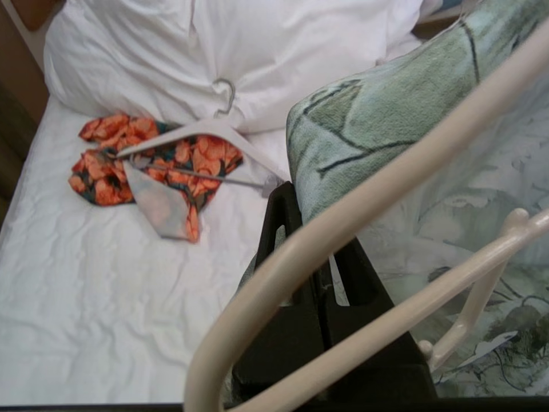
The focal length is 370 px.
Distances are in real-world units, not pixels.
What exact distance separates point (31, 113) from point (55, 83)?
90.5 centimetres

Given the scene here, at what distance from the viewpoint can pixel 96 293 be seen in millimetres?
680

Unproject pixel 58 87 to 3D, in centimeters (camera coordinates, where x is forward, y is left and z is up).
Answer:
(104.0, 62.0, 34.1)

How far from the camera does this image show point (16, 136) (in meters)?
1.716

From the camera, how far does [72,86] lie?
3.294 ft

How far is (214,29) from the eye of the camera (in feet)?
2.697

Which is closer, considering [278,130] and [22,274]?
[22,274]

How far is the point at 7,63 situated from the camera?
159.1cm

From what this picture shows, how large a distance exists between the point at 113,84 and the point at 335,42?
0.565 m

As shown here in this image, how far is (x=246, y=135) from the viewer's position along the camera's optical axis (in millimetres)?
917

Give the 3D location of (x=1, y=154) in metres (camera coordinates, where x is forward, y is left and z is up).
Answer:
(1.605, 1.220, 0.232)

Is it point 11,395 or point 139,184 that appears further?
point 139,184

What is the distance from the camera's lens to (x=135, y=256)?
72.7 cm

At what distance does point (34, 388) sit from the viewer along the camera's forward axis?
57.2cm

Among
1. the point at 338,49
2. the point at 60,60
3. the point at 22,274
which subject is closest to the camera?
the point at 22,274

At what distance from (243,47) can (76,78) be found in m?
0.493

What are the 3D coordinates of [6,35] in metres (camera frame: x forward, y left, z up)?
(1.520, 1.132, 0.720)

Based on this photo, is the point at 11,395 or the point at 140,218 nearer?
the point at 11,395

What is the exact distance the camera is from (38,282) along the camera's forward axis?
0.709 m

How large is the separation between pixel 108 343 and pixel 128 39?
26.94 inches

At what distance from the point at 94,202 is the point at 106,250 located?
5.88 inches

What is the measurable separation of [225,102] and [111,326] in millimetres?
539

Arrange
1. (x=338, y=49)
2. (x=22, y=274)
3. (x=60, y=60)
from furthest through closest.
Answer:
(x=60, y=60)
(x=338, y=49)
(x=22, y=274)
